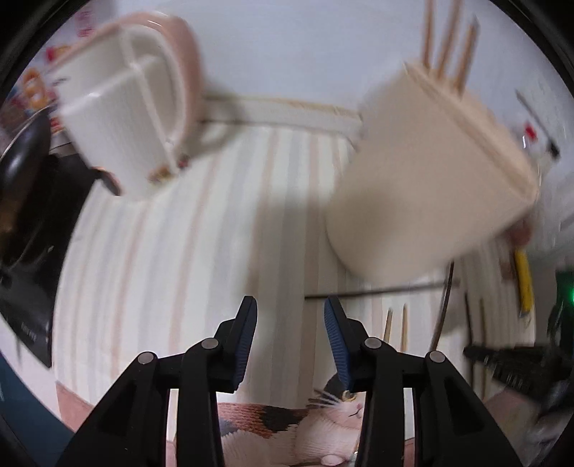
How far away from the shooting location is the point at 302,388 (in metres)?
0.192

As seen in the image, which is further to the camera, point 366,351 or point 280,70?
point 280,70

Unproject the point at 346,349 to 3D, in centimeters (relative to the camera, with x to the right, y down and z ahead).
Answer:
(2.2, 4.1, 7.5)

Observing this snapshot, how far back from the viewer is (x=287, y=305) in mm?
226

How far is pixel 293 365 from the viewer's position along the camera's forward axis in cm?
20.2

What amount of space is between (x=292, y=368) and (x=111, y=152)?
30.4cm

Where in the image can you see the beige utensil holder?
(427, 187)

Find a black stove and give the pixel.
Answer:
(28,203)

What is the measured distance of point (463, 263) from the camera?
279 mm

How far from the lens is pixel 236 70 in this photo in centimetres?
24.5

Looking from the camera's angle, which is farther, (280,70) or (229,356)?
(280,70)

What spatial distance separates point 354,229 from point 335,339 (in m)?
0.134

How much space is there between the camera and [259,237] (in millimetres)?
251

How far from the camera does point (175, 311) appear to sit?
205 millimetres

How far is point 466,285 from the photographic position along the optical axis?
10.47 inches

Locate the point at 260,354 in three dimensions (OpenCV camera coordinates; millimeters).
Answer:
(-30, 112, 202)

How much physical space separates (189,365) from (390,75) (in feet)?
1.241

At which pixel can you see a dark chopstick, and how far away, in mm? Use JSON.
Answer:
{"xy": [377, 292], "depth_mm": 244}

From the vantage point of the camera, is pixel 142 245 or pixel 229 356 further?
pixel 142 245

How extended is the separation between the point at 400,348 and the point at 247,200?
263 mm
